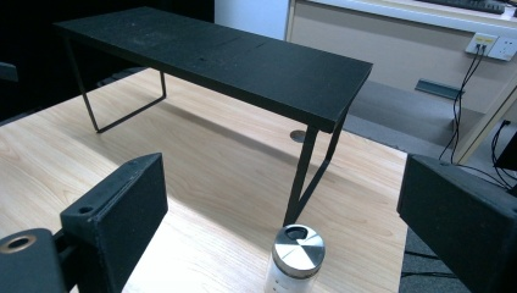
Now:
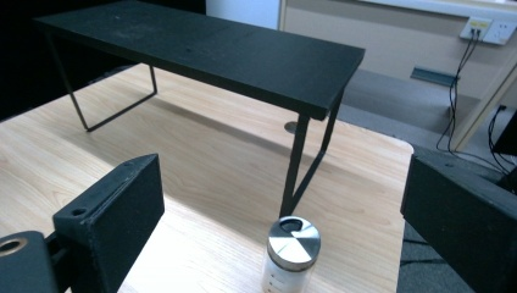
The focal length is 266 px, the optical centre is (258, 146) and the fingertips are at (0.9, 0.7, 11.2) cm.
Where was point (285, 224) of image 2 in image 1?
[291, 231]
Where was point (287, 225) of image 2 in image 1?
[292, 232]
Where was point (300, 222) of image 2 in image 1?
[305, 230]
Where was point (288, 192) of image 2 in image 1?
[294, 200]
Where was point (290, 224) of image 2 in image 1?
[296, 231]
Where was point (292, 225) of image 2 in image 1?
[297, 232]
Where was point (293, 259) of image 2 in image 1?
[297, 266]
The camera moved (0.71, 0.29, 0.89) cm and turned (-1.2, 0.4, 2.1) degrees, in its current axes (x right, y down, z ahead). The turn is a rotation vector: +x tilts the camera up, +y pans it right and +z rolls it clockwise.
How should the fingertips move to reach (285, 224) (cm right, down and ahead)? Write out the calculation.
Match in image 1: (291, 231)
Lens distortion: small
With the camera's turn undone = (291, 231) rotated by (1.2, -0.4, -2.1) degrees = (292, 224)
Shift in x = 292 − 285 = 7 px, too small to triangulate
Estimated depth ≈ 25.7 cm
Right of the camera = (x − centre x) × depth ÷ focal length = (285 − 258) × 25.7 ÷ 266 = 2.6 cm
Down from the camera = (y − centre y) × depth ÷ focal length = (224 − 146) × 25.7 ÷ 266 = 7.5 cm
Offset = (right, down, depth) − fingertips = (2.6, 7.5, 25.7) − (0.9, 0.7, 11.2) = (1.7, 6.8, 14.5) cm
Would closing now pinch that exact spot? no
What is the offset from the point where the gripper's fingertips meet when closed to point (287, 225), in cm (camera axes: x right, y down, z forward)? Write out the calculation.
Match in image 1: (292, 232)
Lens distortion: small
With the camera's turn undone = (292, 232) rotated by (1.2, -0.4, -2.1) degrees = (293, 225)
Shift in x = 293 − 287 = 6 px, too small to triangulate
Estimated depth ≈ 25.6 cm
Right of the camera = (x − centre x) × depth ÷ focal length = (287 − 258) × 25.6 ÷ 266 = 2.8 cm
Down from the camera = (y − centre y) × depth ÷ focal length = (225 − 146) × 25.6 ÷ 266 = 7.6 cm
Offset = (right, down, depth) − fingertips = (2.8, 7.6, 25.6) − (0.9, 0.7, 11.2) = (1.9, 6.9, 14.4) cm
Would closing now pinch that exact spot? no
